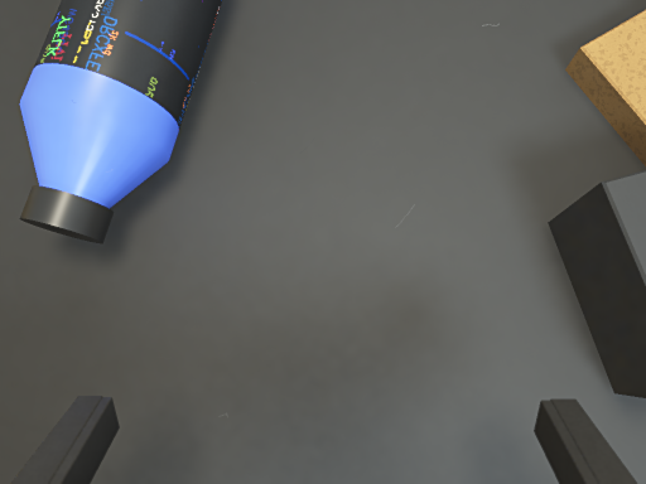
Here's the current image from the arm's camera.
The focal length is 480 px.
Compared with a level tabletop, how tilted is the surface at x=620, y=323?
roughly 90 deg

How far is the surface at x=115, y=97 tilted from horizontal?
roughly 39 deg

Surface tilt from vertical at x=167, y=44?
roughly 30 deg

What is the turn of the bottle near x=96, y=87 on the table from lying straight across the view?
roughly 76 deg

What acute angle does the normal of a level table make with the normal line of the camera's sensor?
roughly 14 deg

